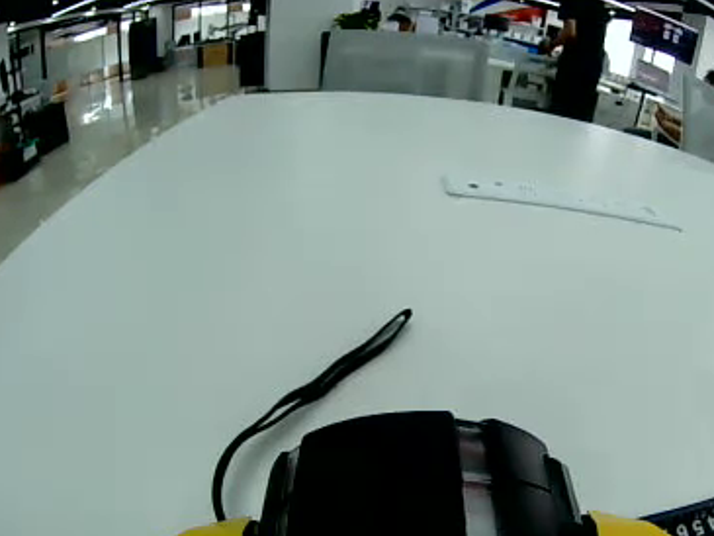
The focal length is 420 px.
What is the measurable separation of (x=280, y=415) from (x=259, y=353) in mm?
45

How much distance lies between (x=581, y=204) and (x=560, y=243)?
0.117 meters

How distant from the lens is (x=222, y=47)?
4886 mm

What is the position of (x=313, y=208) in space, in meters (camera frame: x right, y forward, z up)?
(-0.039, 0.363, 0.052)

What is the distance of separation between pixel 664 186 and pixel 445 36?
0.791m

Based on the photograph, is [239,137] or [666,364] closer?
[666,364]

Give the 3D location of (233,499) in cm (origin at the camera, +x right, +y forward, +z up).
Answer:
(-5.5, 14.8, -9.2)

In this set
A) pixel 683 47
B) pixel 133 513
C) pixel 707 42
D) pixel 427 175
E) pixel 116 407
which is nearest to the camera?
pixel 133 513

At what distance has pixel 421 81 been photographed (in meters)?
1.081

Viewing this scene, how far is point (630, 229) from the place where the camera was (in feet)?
1.193

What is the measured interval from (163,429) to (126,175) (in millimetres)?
400

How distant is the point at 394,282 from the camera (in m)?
0.273

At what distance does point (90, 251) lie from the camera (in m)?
0.313

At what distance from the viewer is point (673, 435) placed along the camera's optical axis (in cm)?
16.0

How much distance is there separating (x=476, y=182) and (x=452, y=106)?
0.437m

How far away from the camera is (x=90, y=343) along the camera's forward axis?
0.222 m

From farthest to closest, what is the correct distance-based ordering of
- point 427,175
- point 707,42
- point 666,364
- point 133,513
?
point 707,42, point 427,175, point 666,364, point 133,513

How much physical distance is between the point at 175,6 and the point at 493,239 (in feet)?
22.186

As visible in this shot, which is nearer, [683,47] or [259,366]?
[259,366]

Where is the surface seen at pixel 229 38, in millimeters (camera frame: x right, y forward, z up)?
(-1930, 5068, 3249)

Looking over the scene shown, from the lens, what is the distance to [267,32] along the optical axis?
4.312m

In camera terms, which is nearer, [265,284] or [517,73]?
[265,284]

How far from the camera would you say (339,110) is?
701 mm
